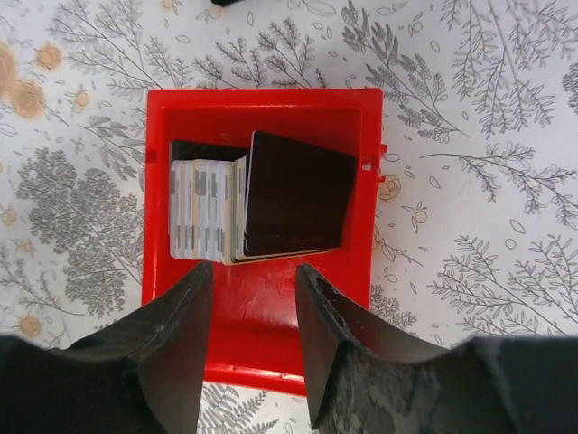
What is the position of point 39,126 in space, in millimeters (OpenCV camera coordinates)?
(-200, -73, 295)

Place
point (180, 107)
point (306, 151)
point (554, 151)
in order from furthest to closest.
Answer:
1. point (554, 151)
2. point (306, 151)
3. point (180, 107)

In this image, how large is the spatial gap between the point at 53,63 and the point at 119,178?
0.106 metres

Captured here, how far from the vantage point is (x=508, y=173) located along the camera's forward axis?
0.250 meters

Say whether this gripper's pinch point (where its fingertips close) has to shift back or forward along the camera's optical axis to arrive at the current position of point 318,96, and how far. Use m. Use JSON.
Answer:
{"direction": "forward", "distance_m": 0.039}

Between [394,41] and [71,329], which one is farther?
[71,329]

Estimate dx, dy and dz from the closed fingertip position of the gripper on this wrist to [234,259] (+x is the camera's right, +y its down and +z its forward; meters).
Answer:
(-0.016, 0.003, 0.058)

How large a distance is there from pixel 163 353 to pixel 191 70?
0.813 ft

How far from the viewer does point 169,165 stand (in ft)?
0.681

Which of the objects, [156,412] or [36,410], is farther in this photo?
[156,412]

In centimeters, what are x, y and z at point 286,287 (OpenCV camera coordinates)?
(-0.2, 4.9, 27.3)

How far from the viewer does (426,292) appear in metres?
0.261

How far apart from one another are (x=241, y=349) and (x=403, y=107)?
0.189 m

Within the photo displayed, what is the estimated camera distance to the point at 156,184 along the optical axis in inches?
8.00

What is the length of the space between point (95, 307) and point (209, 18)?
235mm

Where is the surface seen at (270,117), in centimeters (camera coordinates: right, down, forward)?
(-1.0, -5.1, 20.0)

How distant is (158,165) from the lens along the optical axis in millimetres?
202

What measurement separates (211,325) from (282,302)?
0.185ft

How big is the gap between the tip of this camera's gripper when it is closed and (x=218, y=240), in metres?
0.063

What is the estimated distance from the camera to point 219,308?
281 millimetres

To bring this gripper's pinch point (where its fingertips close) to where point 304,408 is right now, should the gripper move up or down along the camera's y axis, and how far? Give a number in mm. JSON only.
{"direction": "down", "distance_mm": 116}

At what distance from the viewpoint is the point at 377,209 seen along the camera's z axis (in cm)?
26.2

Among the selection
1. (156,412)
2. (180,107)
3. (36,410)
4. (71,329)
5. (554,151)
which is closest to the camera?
(36,410)

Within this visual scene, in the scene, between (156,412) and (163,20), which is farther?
(163,20)

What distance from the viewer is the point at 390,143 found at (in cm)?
25.9

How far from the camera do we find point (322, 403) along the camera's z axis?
0.087 meters
